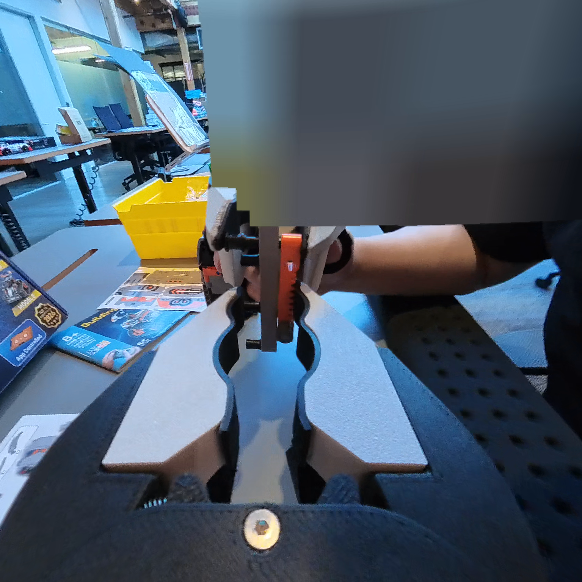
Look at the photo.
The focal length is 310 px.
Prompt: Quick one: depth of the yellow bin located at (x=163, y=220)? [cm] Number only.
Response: 51.7

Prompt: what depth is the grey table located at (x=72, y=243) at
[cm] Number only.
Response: 65.2

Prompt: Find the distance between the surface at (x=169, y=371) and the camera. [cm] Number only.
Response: 8.3

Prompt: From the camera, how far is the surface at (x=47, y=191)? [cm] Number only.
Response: 453.2

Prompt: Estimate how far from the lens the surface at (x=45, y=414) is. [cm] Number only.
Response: 26.4

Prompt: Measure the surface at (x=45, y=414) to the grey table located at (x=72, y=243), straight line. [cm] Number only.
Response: 51.1

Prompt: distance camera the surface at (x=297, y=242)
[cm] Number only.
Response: 12.2

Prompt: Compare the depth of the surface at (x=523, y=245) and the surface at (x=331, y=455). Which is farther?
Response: surface at (x=523, y=245)

